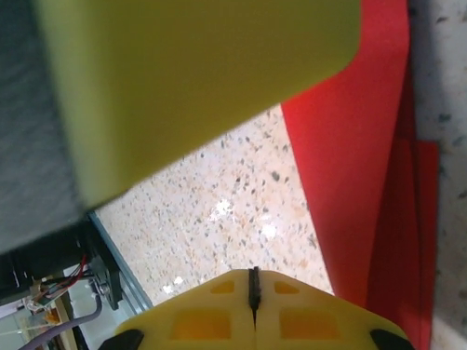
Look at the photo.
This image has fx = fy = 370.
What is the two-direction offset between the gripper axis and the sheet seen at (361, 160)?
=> right by 0.026 m, then up by 0.031 m
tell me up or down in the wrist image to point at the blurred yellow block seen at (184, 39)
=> up
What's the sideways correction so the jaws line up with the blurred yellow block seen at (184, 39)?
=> left by 0.007 m
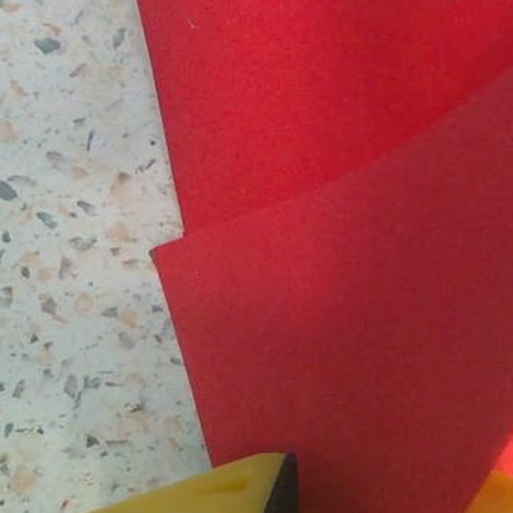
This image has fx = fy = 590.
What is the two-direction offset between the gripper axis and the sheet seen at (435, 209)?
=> right by 0.012 m, then up by 0.042 m
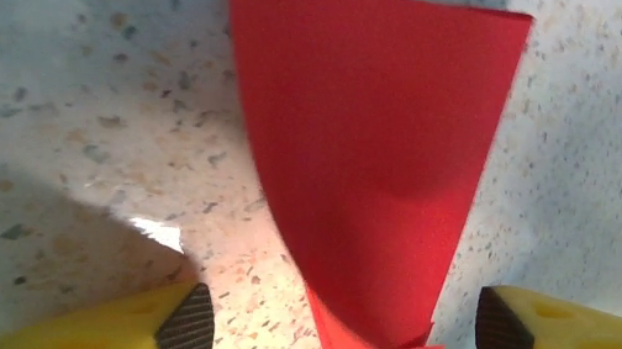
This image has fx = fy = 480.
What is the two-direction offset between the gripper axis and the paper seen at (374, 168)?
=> right by 0.006 m, then up by 0.018 m
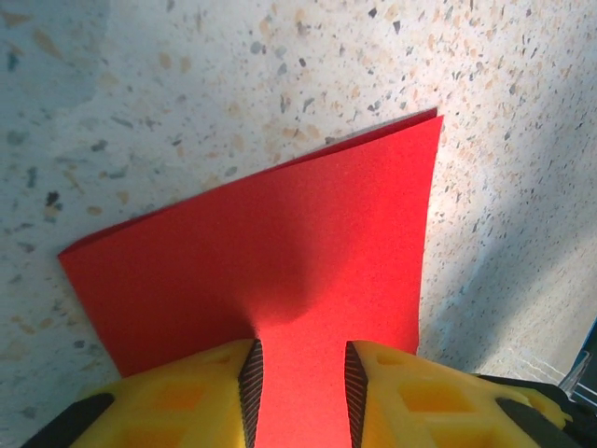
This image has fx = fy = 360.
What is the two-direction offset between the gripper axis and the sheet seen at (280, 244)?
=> left by 0.006 m, then up by 0.030 m
